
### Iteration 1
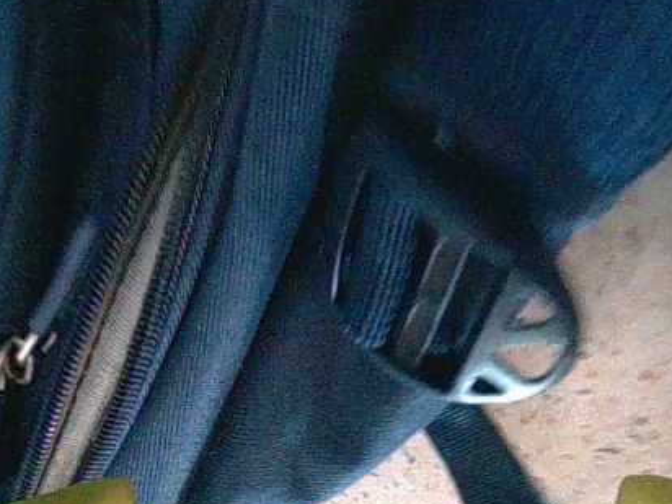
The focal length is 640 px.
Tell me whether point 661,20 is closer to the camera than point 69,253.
yes

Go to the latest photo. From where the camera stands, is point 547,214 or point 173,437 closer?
Point 547,214, by the look of it.


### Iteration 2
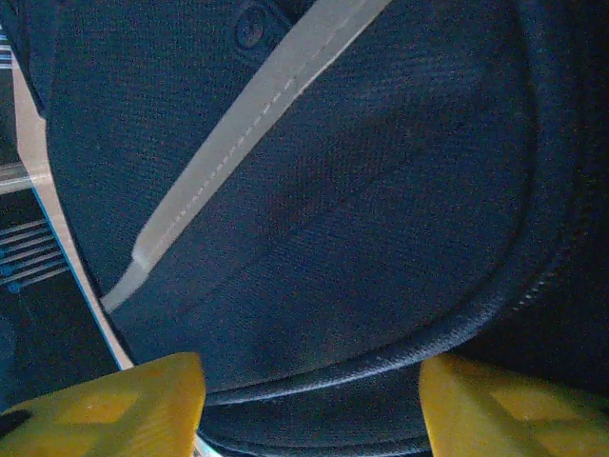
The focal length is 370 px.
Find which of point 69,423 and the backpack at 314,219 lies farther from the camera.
The backpack at 314,219 is further.

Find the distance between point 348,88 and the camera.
Looks like 7.8 centimetres.

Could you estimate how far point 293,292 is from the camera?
The camera is 10.4 centimetres from point 293,292.


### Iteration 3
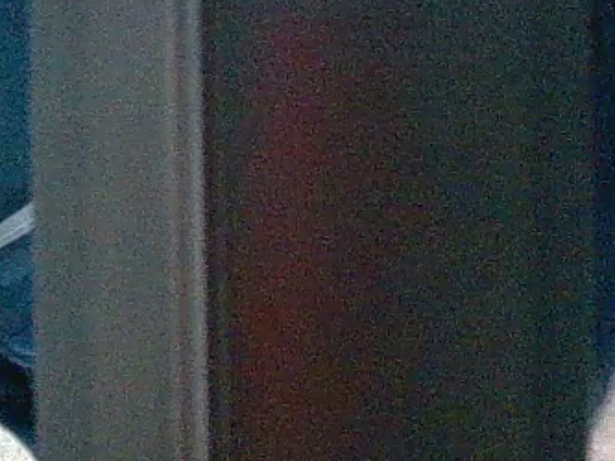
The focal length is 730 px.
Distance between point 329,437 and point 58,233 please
Looks like 2.6 centimetres.

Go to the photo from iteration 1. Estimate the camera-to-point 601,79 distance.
It's 8.8 centimetres away.

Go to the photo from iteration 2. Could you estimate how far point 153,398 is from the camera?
About 6.8 centimetres from the camera.

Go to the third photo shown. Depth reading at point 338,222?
5.7 centimetres, roughly.

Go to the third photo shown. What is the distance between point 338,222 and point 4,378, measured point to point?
approx 27.6 centimetres

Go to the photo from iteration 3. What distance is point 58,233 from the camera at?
It's 5.6 centimetres away.

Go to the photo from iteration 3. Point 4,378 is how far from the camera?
Around 29.4 centimetres.

